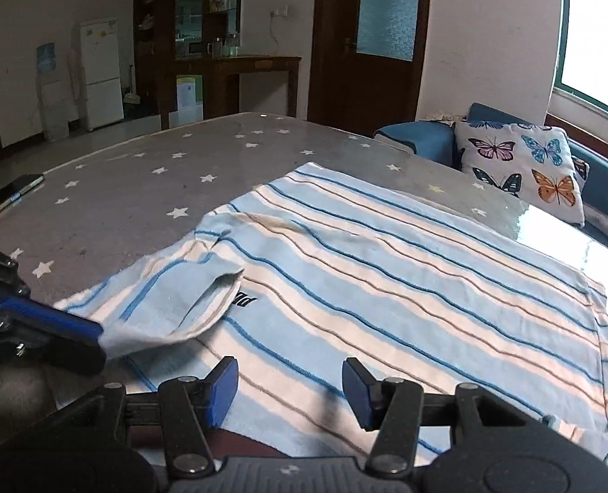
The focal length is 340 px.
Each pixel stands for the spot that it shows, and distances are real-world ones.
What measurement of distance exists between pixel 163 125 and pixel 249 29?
3.762 feet

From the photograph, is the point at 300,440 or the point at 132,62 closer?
the point at 300,440

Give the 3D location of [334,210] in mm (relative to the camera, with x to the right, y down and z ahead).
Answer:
(35, -41, 378)

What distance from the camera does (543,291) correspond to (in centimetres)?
28.4

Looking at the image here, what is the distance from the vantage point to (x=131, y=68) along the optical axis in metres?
3.94

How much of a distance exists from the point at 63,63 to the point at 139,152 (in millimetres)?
4367

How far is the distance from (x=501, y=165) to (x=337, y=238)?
51.73 inches

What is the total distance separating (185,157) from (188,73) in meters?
2.13

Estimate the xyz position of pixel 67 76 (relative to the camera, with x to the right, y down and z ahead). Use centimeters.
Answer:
(-298.9, -233.6, 318.9)

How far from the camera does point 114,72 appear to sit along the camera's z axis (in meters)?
3.37

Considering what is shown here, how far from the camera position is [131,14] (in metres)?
3.51

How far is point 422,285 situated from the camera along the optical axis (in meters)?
0.28

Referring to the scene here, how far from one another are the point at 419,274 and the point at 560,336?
0.15 m

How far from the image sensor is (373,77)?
7.320 feet

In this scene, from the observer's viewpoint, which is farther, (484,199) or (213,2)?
(213,2)

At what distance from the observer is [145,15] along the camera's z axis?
11.478 ft

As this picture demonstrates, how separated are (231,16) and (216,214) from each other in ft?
11.40

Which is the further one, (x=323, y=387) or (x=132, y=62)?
(x=132, y=62)

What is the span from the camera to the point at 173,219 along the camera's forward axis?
34.5cm

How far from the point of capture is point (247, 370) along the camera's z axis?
189 mm

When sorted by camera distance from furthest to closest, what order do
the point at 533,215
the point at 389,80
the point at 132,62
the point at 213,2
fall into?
the point at 132,62
the point at 213,2
the point at 389,80
the point at 533,215

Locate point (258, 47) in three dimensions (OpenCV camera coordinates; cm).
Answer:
(-37.4, -174.3, 256.6)

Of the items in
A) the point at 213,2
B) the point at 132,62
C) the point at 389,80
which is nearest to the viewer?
the point at 389,80
